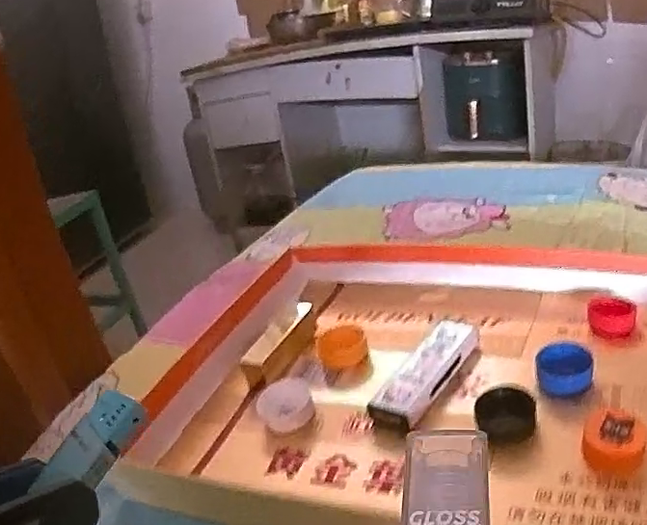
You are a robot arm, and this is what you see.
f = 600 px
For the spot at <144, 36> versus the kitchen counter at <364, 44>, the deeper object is the spot at <144, 36>.
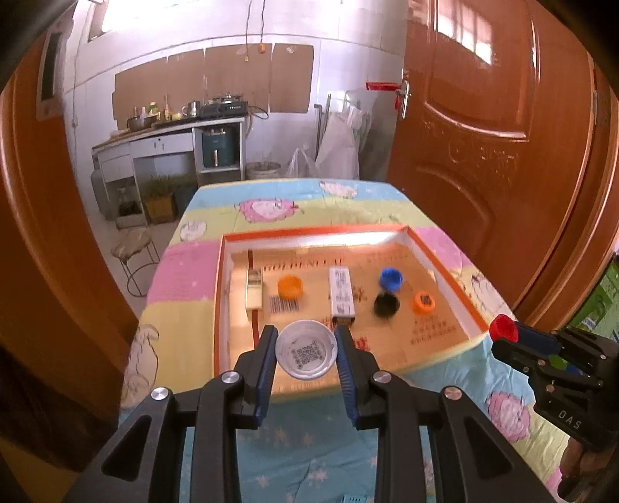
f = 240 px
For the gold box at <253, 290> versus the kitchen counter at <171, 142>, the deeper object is the kitchen counter.
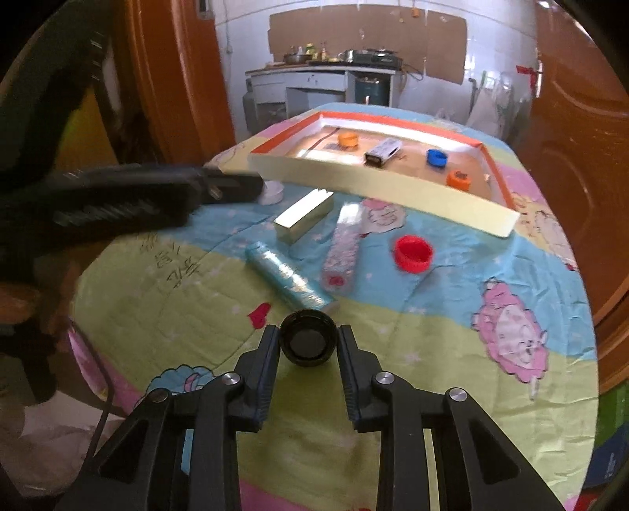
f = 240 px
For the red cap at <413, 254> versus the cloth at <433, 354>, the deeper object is the red cap.
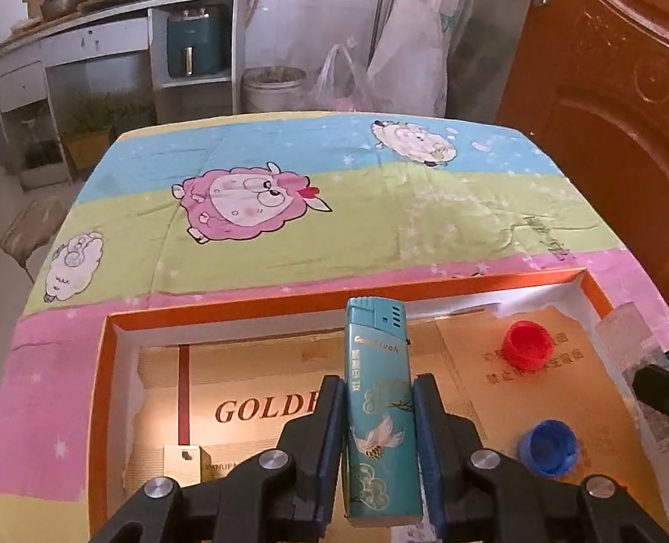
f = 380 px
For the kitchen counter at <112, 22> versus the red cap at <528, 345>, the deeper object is the kitchen counter.
